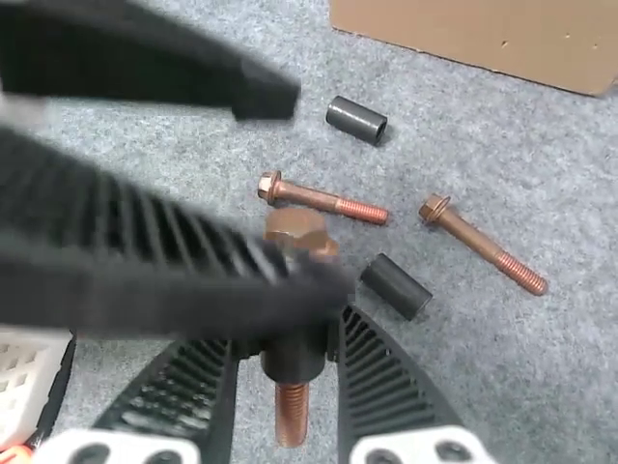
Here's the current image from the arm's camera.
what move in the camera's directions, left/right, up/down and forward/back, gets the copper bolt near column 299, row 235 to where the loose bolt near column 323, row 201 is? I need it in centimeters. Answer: 0.7 right, then 1.8 up, then 15.2 forward
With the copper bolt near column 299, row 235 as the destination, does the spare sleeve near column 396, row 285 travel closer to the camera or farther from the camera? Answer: closer
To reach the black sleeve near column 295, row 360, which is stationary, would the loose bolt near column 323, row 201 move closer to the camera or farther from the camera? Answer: closer
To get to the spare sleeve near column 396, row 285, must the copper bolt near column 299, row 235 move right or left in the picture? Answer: right
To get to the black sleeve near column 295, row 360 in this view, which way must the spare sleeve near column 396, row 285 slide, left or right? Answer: left
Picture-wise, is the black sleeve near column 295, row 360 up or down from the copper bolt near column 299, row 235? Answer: down
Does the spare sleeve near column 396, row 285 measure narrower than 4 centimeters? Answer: Yes.
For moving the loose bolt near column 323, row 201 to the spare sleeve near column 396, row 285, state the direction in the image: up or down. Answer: down
